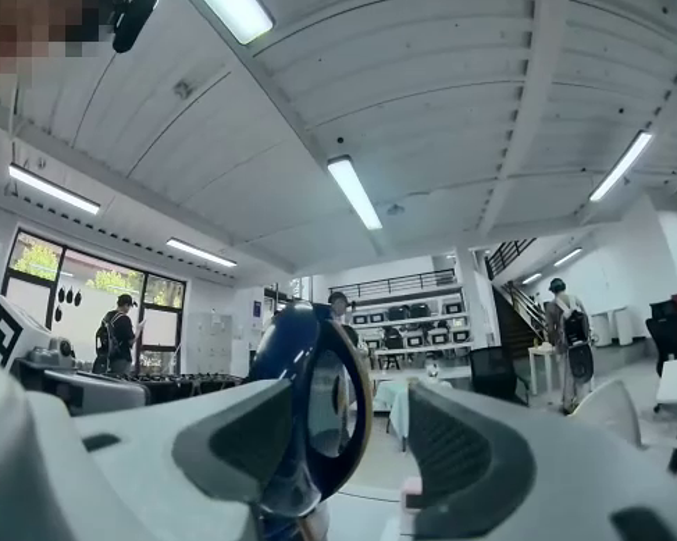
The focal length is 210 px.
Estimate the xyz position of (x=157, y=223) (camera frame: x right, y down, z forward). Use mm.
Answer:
(-2552, -692, 2445)

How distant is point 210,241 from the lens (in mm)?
2975

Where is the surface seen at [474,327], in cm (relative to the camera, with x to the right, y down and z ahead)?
(195.5, 80.9, 260.4)

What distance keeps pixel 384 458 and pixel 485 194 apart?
3273 mm

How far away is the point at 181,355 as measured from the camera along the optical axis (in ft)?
11.441

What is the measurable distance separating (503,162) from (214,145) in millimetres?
2861

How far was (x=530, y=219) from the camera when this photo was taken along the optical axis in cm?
271.0

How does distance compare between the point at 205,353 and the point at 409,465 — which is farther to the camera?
the point at 205,353

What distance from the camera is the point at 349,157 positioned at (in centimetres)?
150.8

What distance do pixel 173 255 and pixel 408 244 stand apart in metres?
4.387

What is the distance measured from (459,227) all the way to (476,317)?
4.861 ft

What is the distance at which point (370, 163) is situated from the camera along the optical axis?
194.5 cm

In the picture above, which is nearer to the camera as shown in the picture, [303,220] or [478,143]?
[478,143]

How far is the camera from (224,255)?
354.0 centimetres

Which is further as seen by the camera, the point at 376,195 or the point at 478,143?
the point at 376,195

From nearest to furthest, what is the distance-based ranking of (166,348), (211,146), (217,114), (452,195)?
(217,114) → (211,146) → (452,195) → (166,348)

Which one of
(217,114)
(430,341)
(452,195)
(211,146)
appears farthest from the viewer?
(430,341)

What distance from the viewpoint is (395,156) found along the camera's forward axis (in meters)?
1.862

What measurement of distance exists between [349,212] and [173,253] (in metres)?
3.339

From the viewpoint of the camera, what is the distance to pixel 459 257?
123.63 inches

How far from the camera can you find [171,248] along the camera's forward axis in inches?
126.41

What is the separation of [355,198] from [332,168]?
0.425 meters

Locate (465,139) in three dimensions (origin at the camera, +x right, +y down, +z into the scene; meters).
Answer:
(1.160, -1.240, 1.602)
